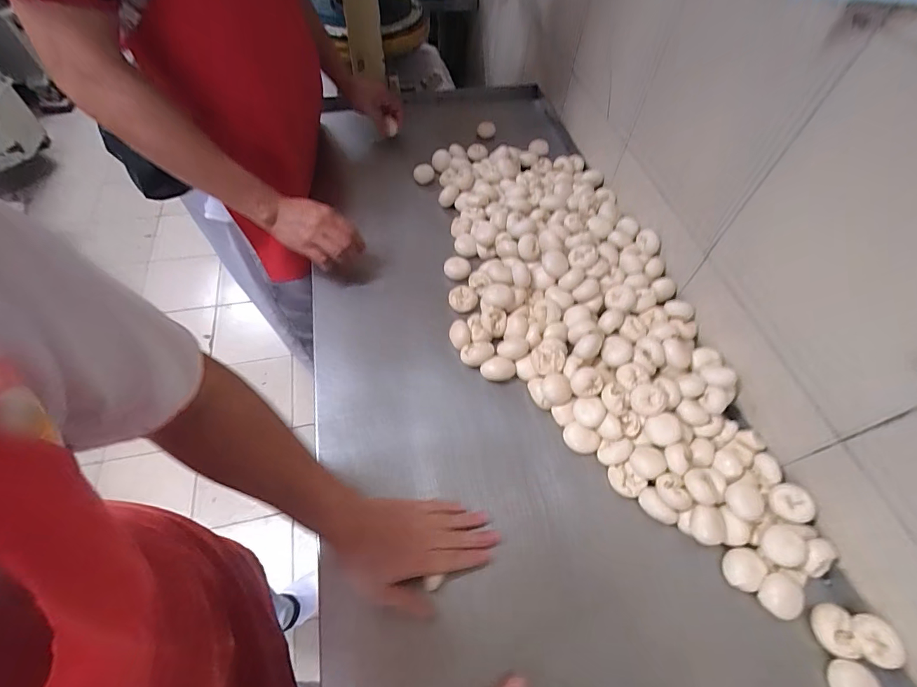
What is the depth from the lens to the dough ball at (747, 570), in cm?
50.4
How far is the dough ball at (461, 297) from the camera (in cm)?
72.9
